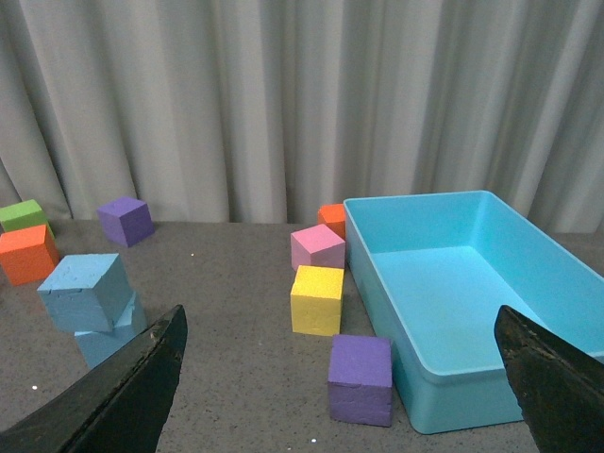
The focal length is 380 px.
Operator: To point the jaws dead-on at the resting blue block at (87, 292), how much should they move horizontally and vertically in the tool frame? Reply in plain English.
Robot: The alignment correction needed for the resting blue block at (87, 292) in the gripper's own frame is 0.216 meters left and 0.161 meters down.
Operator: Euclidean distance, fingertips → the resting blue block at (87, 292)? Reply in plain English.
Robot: From the fingertips, the distance to the resting blue block at (87, 292) comes to 0.339 meters.
